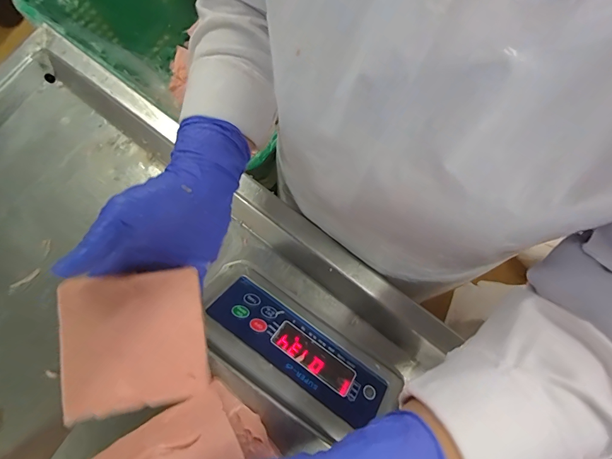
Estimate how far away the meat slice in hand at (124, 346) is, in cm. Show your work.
Endpoints: (133, 274), (133, 411)
Physical size ≈ 9.3 cm
Size in pixels = 411 - 274 = 137 px
Focal length ≈ 360 px
Depth = focal length * physical size / size in pixels = 360 * 9.3 / 137 = 24.4 cm
